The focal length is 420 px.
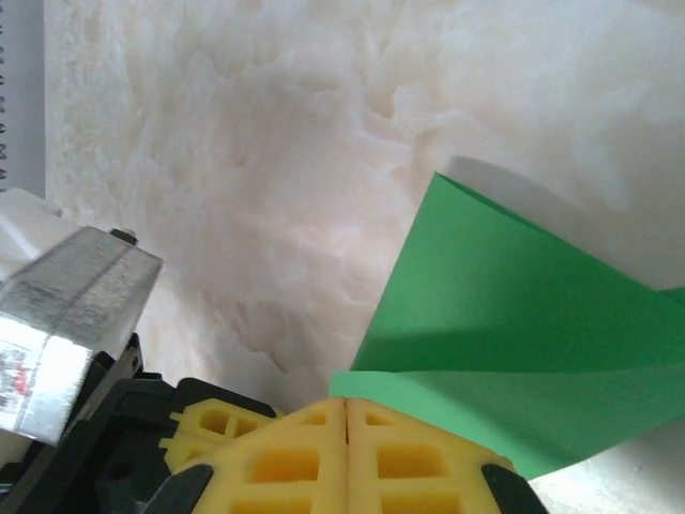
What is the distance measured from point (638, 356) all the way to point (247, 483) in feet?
0.260

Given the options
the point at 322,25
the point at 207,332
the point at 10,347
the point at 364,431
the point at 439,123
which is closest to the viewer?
the point at 364,431

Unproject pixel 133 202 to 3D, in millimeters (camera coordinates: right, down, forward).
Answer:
(-152, -42, 303)

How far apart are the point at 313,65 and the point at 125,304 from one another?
10.6 centimetres

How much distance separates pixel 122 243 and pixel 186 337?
13.7 cm

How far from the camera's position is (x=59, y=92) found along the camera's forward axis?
1.498 feet

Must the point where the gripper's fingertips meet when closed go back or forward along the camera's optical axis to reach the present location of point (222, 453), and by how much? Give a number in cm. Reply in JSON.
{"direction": "back", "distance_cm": 2.6}

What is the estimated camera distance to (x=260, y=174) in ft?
0.603

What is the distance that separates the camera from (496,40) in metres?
0.105

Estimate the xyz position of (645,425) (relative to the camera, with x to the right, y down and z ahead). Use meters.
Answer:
(0.062, 0.034, 0.085)

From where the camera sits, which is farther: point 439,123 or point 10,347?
point 439,123

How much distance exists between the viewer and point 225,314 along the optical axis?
212 mm

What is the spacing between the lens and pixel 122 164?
0.316m

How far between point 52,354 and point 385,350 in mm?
90

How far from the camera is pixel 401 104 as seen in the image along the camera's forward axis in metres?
0.127

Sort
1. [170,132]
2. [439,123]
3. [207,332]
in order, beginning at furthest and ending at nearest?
[170,132] > [207,332] > [439,123]

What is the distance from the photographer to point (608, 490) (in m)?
0.092

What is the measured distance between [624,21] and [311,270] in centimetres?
11.6

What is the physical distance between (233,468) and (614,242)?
0.087m

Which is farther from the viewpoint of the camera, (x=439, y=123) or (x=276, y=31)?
(x=276, y=31)

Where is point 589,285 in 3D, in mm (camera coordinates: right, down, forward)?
(54, 5, 91)

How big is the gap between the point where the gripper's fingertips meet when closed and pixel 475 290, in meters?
0.047

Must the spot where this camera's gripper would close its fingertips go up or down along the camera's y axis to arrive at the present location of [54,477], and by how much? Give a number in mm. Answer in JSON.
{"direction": "down", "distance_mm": 26}

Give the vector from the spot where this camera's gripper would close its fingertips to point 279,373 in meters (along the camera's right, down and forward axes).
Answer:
(-0.028, 0.013, 0.087)

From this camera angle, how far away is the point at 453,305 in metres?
0.116

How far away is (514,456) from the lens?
0.104 m

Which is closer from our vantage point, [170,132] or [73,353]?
[73,353]
